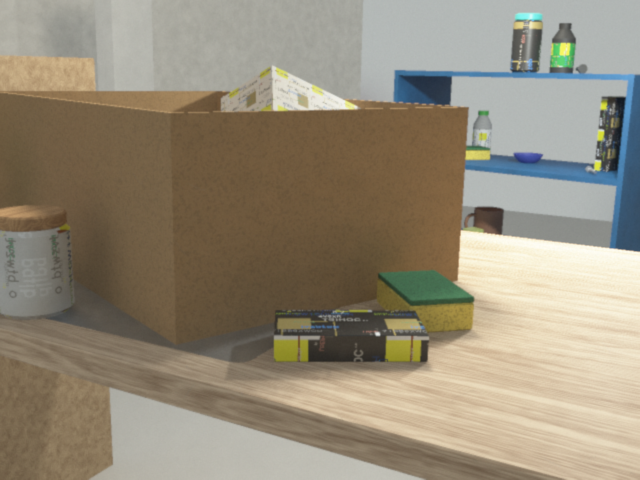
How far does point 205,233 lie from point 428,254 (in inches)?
12.42

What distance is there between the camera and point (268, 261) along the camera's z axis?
76.2cm

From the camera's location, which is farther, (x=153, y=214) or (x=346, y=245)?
(x=346, y=245)

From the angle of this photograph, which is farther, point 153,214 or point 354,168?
point 354,168

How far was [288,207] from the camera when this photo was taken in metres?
0.76

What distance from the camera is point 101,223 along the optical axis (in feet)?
2.71

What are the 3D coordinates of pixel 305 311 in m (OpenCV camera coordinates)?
(-0.014, 0.071, 0.736)

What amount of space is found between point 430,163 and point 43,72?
95.0 cm

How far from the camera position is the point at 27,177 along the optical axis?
102.2 centimetres

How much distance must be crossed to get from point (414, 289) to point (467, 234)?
1.546ft

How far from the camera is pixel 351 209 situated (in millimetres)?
818

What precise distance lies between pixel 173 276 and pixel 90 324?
129mm

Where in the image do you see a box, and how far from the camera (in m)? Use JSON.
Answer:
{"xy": [349, 336], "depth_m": 0.672}

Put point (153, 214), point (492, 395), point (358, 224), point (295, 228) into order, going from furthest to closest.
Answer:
point (358, 224), point (295, 228), point (153, 214), point (492, 395)

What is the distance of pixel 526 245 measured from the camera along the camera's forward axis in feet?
3.80

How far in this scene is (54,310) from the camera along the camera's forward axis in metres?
0.78

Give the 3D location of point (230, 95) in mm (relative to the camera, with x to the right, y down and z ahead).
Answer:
(-117, -189, 970)

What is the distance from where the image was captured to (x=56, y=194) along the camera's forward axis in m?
0.94
